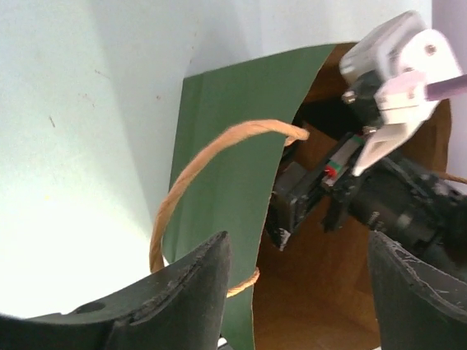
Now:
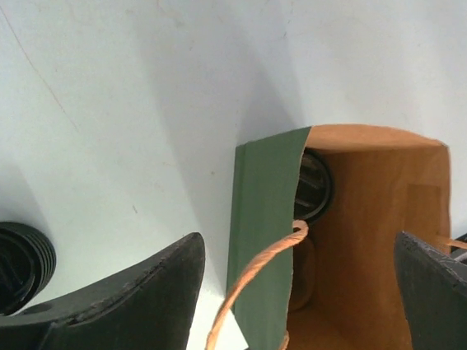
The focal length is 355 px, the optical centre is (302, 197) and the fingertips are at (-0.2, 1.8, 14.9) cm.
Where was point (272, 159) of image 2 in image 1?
[250, 83]
